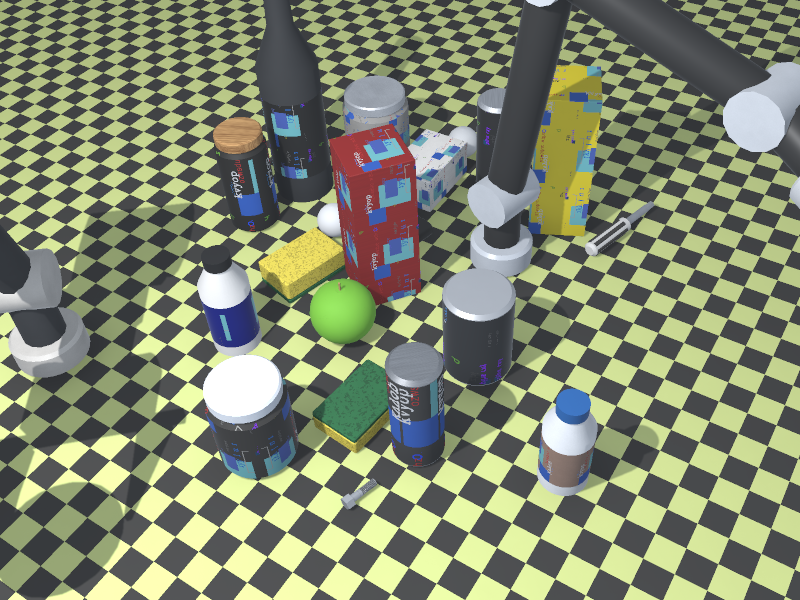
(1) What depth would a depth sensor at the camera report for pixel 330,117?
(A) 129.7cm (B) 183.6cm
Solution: A
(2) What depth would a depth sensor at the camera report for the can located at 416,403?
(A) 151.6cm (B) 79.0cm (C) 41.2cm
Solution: B
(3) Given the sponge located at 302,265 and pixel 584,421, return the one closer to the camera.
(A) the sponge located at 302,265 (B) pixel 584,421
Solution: B
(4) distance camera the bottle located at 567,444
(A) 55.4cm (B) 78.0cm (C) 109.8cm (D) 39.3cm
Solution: B
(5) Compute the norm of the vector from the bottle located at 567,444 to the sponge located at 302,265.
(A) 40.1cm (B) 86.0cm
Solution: A
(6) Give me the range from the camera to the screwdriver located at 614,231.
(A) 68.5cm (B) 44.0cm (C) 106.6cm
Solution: C
